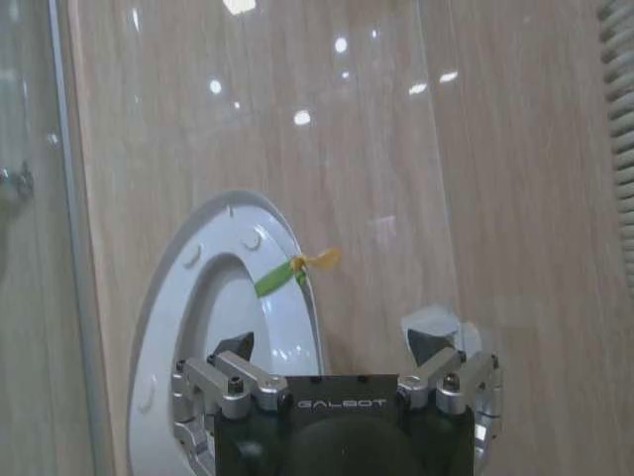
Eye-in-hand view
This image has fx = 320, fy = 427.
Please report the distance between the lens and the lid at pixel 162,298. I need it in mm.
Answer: 641 mm.
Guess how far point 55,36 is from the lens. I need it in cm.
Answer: 103.1 cm.
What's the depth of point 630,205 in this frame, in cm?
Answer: 23.5 cm.
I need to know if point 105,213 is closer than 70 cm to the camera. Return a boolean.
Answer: False
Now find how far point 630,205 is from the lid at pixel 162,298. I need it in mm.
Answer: 685 mm.
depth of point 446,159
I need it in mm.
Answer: 762 mm.
